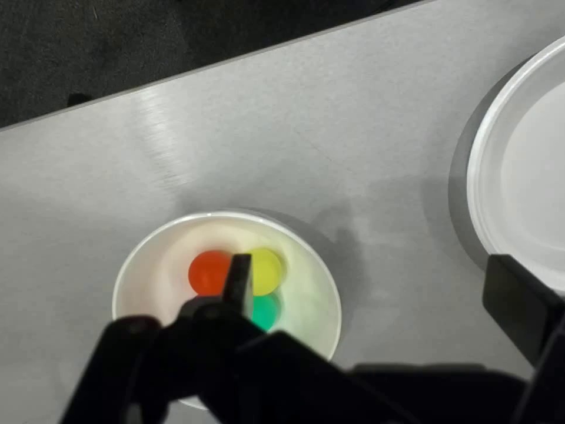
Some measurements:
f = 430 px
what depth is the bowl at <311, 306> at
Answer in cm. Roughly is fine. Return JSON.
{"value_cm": 38}
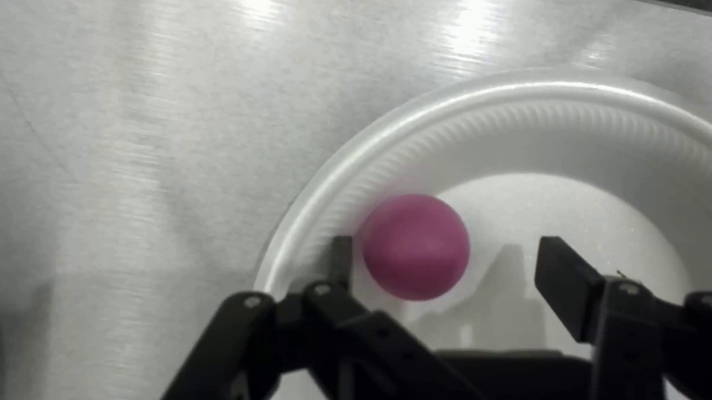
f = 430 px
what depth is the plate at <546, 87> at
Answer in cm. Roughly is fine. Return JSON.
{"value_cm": 16}
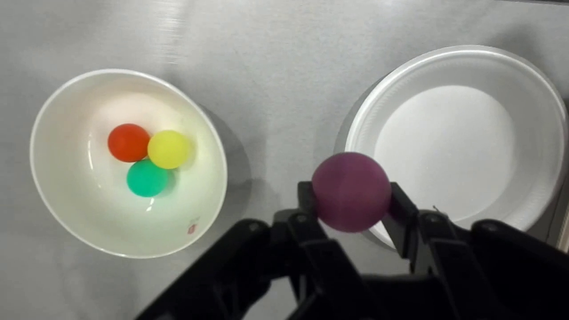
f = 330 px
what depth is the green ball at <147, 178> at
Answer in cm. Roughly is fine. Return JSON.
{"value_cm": 33}
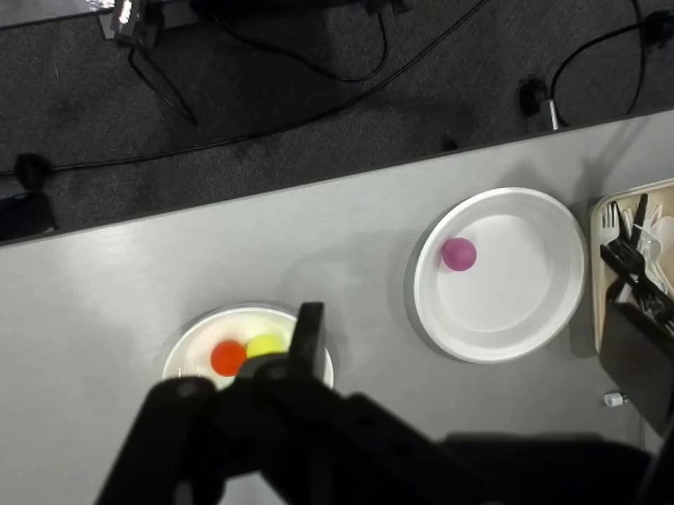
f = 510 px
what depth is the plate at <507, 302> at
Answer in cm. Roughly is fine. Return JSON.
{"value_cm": 65}
